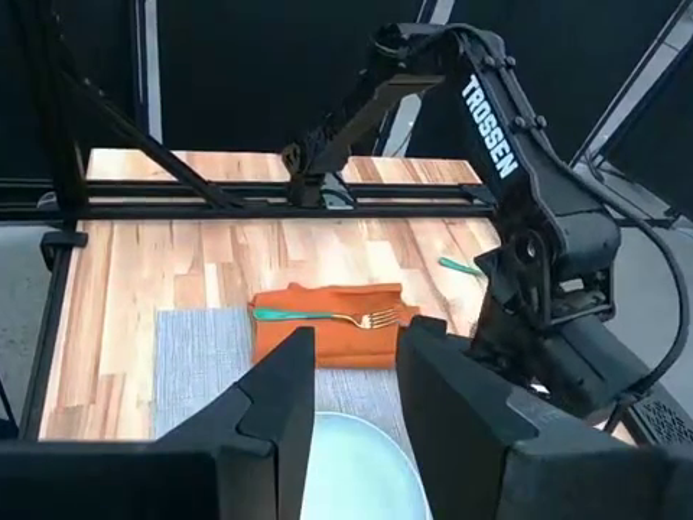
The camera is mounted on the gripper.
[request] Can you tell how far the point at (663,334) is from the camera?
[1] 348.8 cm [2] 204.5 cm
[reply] 2
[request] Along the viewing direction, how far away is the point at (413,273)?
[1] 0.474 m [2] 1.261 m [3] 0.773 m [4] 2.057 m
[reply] 3
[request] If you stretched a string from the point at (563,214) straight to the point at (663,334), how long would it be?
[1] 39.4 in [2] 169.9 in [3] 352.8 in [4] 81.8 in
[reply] 4
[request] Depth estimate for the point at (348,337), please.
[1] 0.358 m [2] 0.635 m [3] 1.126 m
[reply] 2
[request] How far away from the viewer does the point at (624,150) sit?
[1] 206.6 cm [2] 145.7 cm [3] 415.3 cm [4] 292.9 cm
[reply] 4
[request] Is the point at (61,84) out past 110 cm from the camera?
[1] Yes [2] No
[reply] 2
